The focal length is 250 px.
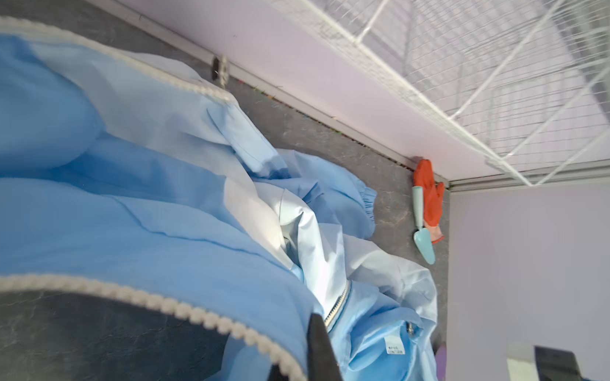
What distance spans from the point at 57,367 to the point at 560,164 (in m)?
1.014

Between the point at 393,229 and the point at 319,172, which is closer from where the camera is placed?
the point at 319,172

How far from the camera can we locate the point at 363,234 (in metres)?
0.508

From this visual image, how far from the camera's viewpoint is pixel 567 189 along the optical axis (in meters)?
0.631

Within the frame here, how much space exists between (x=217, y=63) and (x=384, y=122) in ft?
1.202

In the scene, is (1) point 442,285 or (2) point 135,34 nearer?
(2) point 135,34

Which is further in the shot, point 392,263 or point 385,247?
point 385,247

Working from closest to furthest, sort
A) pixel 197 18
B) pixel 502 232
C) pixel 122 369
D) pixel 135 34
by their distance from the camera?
pixel 122 369 < pixel 135 34 < pixel 197 18 < pixel 502 232

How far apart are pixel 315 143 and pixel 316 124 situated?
1.58 inches

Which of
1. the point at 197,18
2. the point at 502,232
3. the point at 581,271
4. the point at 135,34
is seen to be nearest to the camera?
the point at 135,34

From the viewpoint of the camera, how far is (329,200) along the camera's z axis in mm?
453

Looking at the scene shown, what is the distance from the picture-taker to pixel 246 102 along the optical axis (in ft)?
1.441

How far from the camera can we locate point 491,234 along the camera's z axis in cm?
72.9

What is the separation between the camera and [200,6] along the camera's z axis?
0.360 meters

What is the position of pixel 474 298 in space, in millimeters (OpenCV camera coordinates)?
(481, 288, 721)

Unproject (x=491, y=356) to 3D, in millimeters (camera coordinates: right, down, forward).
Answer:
(488, 409, 664)

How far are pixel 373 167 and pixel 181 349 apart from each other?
507 mm

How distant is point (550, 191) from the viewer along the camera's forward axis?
654 millimetres

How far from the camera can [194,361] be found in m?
0.354

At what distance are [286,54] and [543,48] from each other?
1.210 feet

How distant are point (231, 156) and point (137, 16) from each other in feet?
0.848

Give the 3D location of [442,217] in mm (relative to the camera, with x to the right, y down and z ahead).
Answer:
(419, 78, 770)

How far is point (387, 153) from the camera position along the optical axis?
0.649 meters
